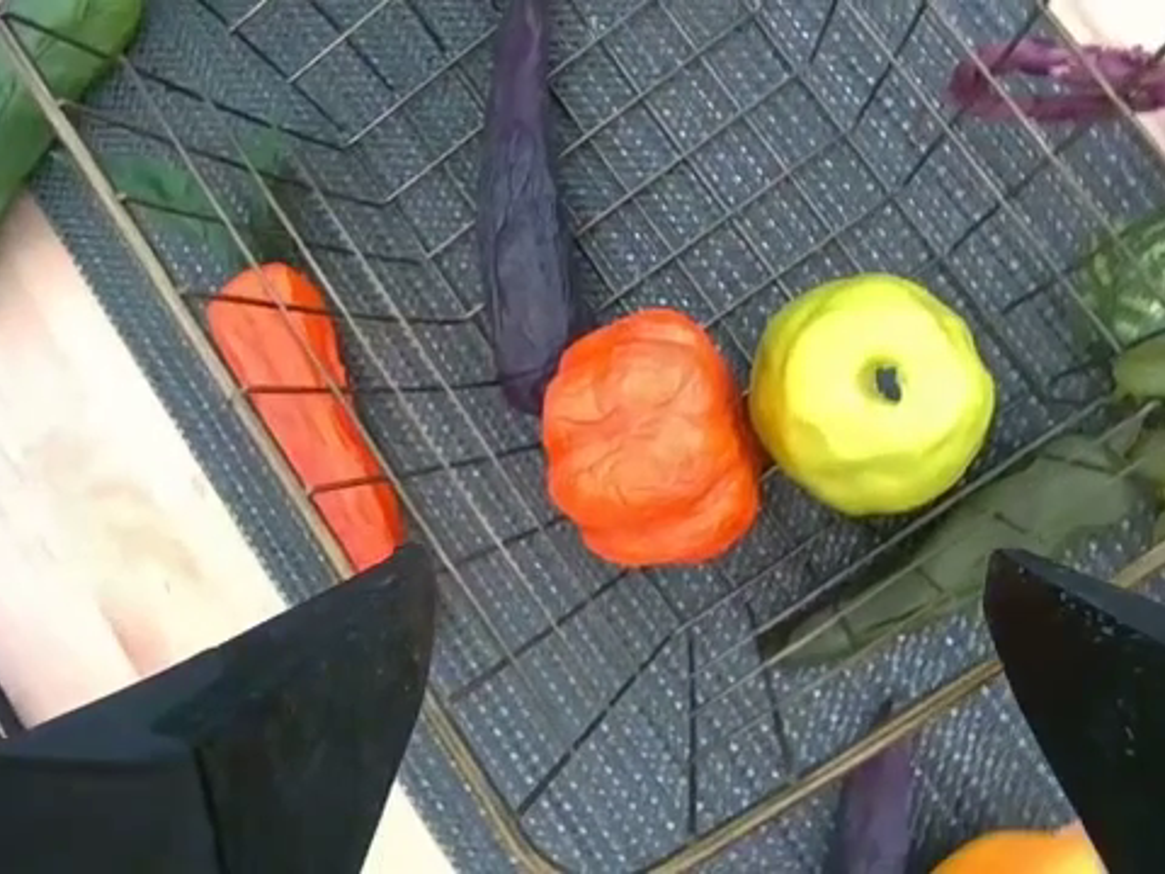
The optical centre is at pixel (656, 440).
Please provide the camera-relative position of the dark purple eggplant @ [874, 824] as an (x, y, z) triple in cm, using the convention x right, y down, z forward.
(7.6, 12.6, 25.8)

